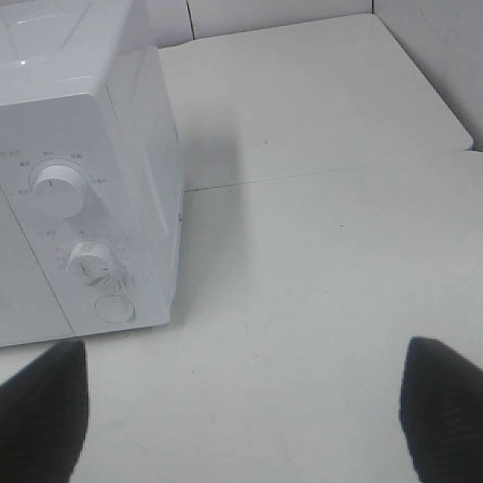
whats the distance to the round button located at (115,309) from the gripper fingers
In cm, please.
39.8 cm

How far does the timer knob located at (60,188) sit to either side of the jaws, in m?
0.127 m to the left

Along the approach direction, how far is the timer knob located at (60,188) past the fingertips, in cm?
28.2 cm

